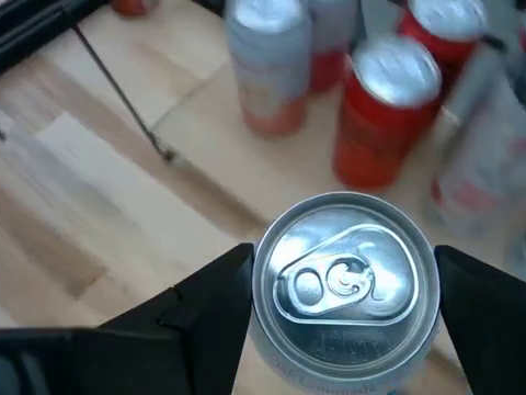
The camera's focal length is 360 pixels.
How far up or down in the gripper frame must the TCP shift to be aligned with the Spindrift can located at (267,23)?
(A) down: 0.08 m
(B) up: 0.08 m
(B) up: 0.08 m

The red cola can located at (445,22) left of the gripper?
(A) No
(B) Yes
(A) No

Depth to the Spindrift can located at (267,23), please.
(A) 0.40 m
(B) 0.15 m
(C) 0.64 m
(D) 0.25 m
(D) 0.25 m

distance left right from fingers to the Spindrift can located at (267,23)?
(A) right: 0.04 m
(B) left: 0.04 m
(B) left: 0.04 m

how far till the fingertips are even with the red cola can located at (445,22)
(A) 0.07 m
(B) 0.18 m
(C) 0.11 m
(D) 0.04 m
(B) 0.18 m

